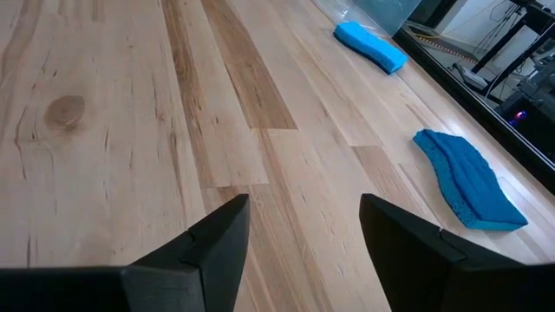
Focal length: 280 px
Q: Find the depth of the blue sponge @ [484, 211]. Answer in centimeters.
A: 22.2 cm.
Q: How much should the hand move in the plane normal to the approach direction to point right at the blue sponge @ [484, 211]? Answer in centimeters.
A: Right: 15.0 cm, then down: 6.3 cm.
